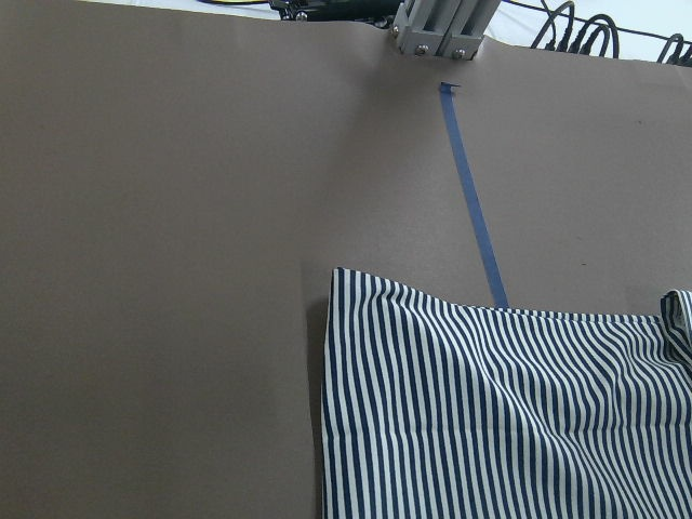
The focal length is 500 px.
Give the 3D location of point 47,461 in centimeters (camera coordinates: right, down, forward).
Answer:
(-13.7, 9.1, 22.9)

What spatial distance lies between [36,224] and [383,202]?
0.207m

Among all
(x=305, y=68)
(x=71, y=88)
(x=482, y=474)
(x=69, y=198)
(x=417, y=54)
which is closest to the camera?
(x=482, y=474)

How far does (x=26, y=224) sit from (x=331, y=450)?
0.677 ft

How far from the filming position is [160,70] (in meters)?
0.345

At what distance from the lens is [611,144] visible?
0.418 metres

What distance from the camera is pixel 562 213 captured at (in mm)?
371

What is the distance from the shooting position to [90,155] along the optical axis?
0.998 ft

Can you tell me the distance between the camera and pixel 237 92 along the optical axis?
13.88 inches

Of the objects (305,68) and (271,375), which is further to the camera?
(305,68)

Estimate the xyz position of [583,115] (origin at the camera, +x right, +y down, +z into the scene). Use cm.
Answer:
(20.1, -12.5, 42.7)

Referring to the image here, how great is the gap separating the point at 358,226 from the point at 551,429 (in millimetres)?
166

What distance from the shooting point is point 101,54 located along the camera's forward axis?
34.0 centimetres

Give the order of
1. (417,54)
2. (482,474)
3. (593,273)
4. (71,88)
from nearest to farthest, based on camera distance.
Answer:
(482,474)
(71,88)
(593,273)
(417,54)

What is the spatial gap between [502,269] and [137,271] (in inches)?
8.94

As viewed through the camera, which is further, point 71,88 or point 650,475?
point 71,88

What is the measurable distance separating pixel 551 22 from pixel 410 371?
1.415 feet

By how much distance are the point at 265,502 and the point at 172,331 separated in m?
0.099

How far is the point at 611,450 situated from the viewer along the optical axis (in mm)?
293

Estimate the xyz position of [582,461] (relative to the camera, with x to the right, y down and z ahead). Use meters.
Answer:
(0.131, 0.111, 0.279)

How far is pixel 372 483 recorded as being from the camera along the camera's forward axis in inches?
9.98

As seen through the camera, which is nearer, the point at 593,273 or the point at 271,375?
the point at 271,375

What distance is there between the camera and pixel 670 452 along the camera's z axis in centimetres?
29.8
